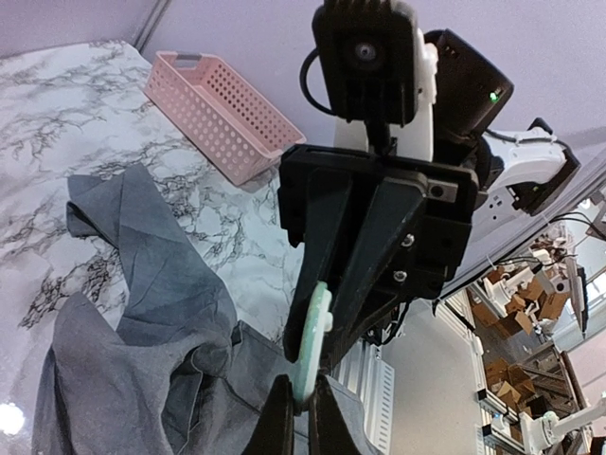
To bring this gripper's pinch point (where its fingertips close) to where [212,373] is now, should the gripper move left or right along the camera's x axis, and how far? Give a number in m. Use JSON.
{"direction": "left", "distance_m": 0.080}

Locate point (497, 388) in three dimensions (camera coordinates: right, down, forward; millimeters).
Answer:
(1678, 1410, 2153)

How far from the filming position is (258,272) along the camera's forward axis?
0.452 meters

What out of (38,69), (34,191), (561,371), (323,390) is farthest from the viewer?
(561,371)

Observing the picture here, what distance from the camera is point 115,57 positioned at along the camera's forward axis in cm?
53.6

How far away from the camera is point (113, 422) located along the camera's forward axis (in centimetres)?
15.1

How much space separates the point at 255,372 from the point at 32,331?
23.9 cm

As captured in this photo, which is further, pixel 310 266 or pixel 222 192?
pixel 222 192

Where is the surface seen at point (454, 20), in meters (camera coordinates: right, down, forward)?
(0.304, -0.397, 0.501)

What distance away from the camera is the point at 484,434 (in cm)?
57.9

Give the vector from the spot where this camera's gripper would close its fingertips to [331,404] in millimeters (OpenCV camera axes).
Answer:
(8, -6, -18)

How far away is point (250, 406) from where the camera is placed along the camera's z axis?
303 millimetres

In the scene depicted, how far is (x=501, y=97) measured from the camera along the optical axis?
167mm

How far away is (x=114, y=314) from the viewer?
27.6 centimetres

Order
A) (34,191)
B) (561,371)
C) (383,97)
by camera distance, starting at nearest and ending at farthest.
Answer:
(383,97) → (34,191) → (561,371)

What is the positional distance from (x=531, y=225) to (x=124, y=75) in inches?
38.03

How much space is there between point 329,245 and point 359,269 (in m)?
0.015

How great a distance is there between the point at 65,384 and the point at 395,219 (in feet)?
0.823

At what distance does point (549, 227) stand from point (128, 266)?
2.839 feet

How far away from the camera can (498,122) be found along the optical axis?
57.2 centimetres

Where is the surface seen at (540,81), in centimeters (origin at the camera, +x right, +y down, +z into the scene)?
(50.2, -29.6, 50.4)

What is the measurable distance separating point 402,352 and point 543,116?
58.4 cm

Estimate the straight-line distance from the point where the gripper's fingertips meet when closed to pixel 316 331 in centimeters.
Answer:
2.3

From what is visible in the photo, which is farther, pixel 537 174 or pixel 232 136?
pixel 232 136

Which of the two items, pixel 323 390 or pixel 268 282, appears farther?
pixel 268 282

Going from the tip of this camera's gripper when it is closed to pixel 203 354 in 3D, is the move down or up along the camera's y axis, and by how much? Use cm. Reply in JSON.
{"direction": "down", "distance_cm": 5.6}

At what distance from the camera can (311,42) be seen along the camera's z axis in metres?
0.598
